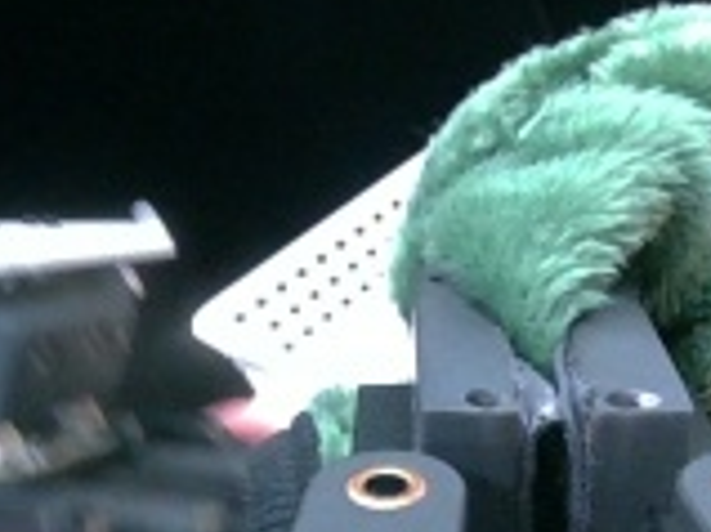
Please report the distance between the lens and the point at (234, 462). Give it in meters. around 0.26 meters
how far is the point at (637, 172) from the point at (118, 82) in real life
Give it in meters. around 1.28 meters
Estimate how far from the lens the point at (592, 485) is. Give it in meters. around 0.08 meters
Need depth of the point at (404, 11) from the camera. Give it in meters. around 1.48 meters
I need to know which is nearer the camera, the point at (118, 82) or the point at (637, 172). the point at (637, 172)
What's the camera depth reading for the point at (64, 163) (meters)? around 1.29 meters
